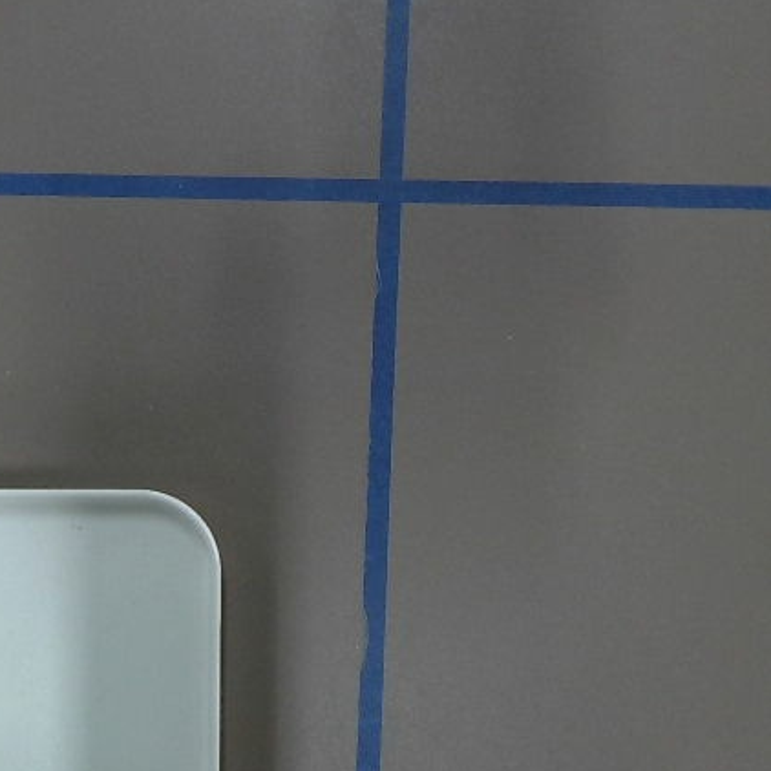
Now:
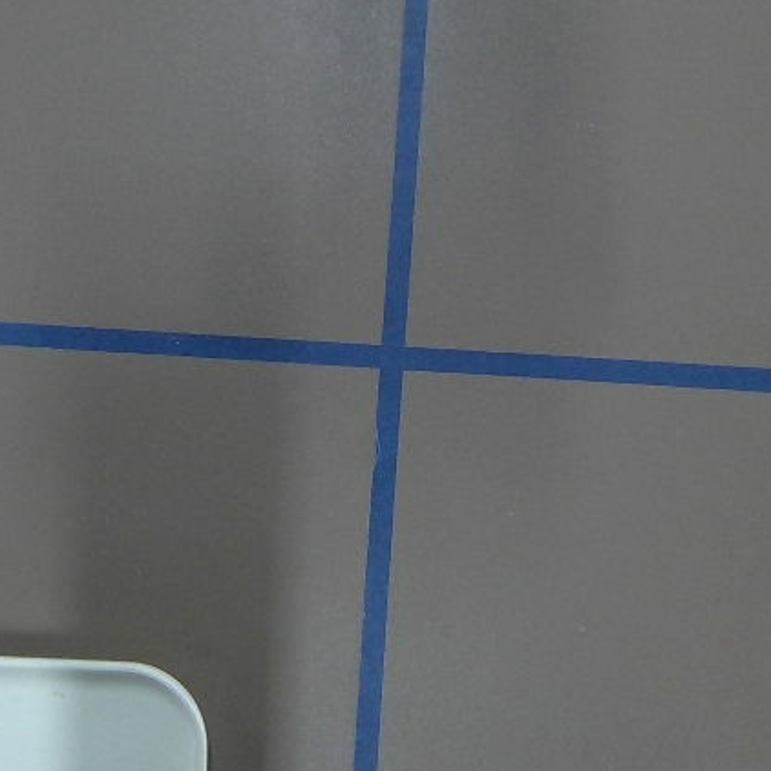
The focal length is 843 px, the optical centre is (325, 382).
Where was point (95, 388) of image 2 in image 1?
[103, 231]
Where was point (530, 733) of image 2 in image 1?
[536, 550]
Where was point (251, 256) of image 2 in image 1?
[250, 98]
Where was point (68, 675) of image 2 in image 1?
[84, 505]
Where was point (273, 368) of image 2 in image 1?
[274, 205]
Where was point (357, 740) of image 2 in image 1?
[367, 563]
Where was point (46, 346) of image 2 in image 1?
[54, 193]
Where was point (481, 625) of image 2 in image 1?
[485, 447]
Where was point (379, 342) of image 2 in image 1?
[377, 177]
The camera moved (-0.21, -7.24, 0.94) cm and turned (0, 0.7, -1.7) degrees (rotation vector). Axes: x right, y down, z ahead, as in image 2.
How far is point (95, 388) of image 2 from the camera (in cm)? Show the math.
In image 1: (103, 231)
Lens distortion: small
Without the rotation = (103, 231) rotated by (0, -0.7, 1.7) degrees = (97, 224)
Disparity in y = 224 - 388 = -164 px
Pixels from centre = 224 - 382 = -158 px
Depth = (focal length * move down - pixels from centre * move ahead) / disparity = (843 * (-7.24) - (-158) * 0.94) / (-164) = (-6103.32 - (-148.52)) / (-164) = -5954.8 / (-164) = 36.3 cm
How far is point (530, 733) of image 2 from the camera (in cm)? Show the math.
In image 1: (536, 550)
Lens distortion: small
Without the rotation = (536, 550) rotated by (0, -0.7, 1.7) degrees = (520, 556)
Disparity in y = 556 - 733 = -177 px
Pixels from centre = 556 - 382 = 174 px
Depth = (focal length * move down - pixels from centre * move ahead) / disparity = (843 * (-7.24) - 174 * 0.94) / (-177) = (-6103.32 - 163.56) / (-177) = -6266.88 / (-177) = 35.4 cm
